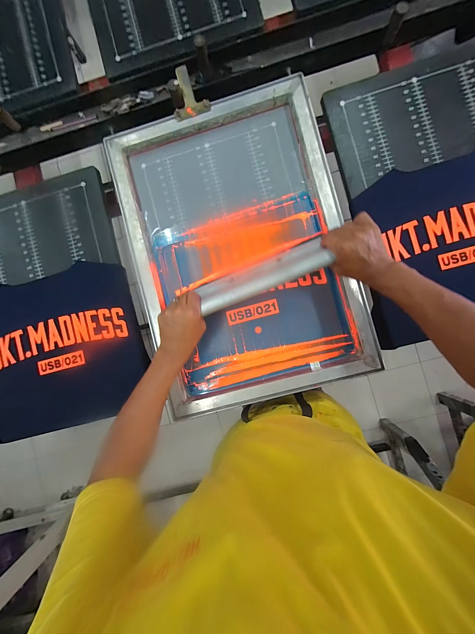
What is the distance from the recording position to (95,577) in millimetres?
212

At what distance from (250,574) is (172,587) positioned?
68mm

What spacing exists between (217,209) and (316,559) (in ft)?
1.858

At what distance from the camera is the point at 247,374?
50.7 cm

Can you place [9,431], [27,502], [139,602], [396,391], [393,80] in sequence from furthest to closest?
1. [27,502]
2. [396,391]
3. [9,431]
4. [393,80]
5. [139,602]

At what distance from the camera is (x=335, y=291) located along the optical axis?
0.494 meters

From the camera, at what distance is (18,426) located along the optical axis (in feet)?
1.739

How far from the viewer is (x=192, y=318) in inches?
15.31

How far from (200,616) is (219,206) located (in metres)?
0.589

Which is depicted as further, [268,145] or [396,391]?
[396,391]

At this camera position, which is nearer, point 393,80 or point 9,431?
point 393,80

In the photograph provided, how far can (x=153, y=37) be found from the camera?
52.9cm

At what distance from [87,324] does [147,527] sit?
430 mm

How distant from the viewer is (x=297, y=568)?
159 mm

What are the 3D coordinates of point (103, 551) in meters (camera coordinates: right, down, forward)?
(-0.142, 0.249, 0.235)

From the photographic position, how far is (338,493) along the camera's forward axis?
8.01 inches

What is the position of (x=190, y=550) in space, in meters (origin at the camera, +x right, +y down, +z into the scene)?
(-0.041, 0.203, 0.193)

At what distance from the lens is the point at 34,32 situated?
0.537m

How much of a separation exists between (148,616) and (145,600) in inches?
0.48

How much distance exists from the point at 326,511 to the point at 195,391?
363 mm

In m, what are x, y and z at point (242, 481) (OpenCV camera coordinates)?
(0.006, 0.189, 0.254)

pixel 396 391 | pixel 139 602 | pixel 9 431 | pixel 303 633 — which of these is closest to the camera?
pixel 303 633

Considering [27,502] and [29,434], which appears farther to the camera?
[27,502]
